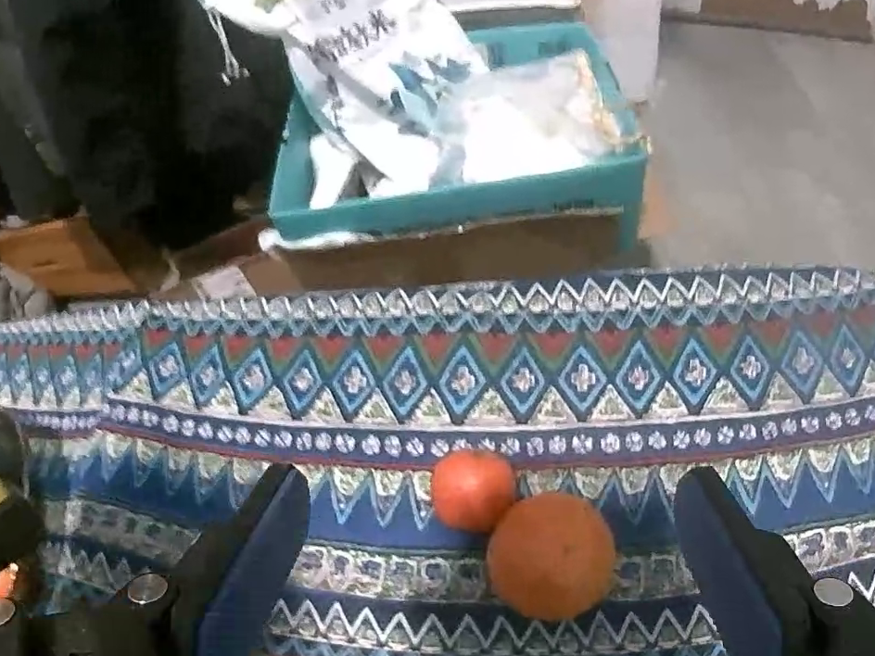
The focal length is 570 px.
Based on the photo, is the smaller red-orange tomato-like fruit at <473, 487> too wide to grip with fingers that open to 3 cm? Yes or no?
Yes
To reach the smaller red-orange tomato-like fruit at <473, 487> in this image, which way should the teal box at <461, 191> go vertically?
down
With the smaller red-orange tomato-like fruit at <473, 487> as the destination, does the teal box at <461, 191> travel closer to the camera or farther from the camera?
closer
